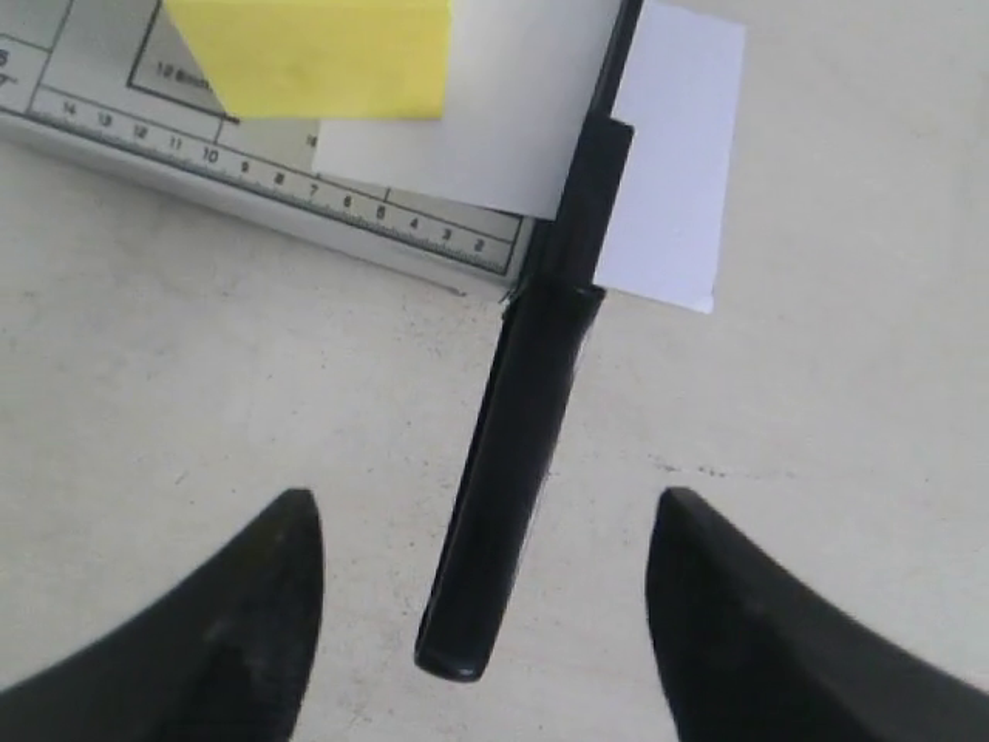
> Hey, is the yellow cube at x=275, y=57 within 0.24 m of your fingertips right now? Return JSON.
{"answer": true}
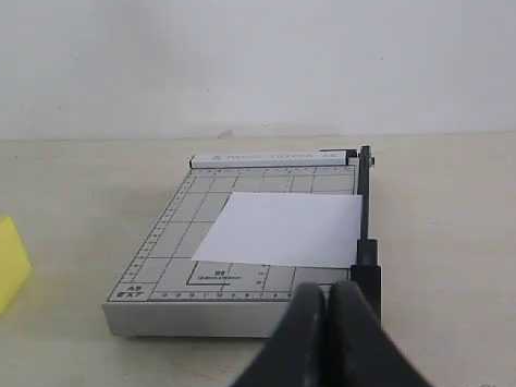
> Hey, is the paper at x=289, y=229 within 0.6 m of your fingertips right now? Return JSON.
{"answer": true}
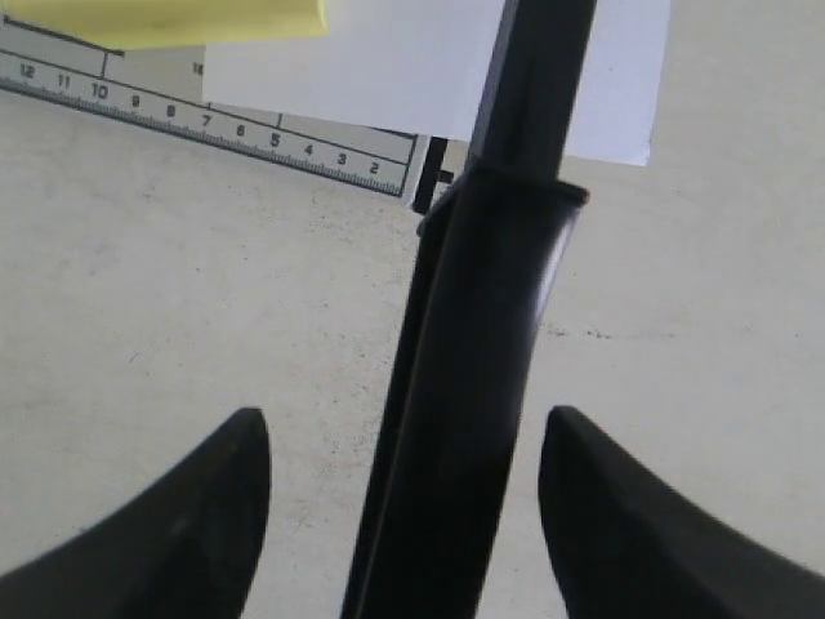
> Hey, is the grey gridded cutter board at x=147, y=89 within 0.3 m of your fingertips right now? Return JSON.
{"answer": true}
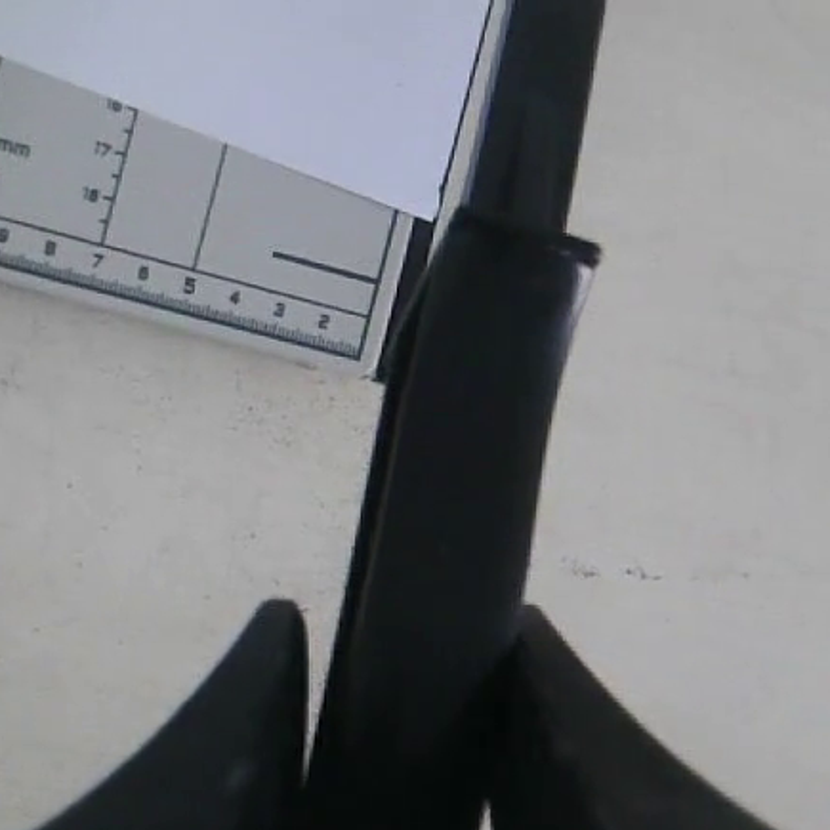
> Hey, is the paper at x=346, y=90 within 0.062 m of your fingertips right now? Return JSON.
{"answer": false}
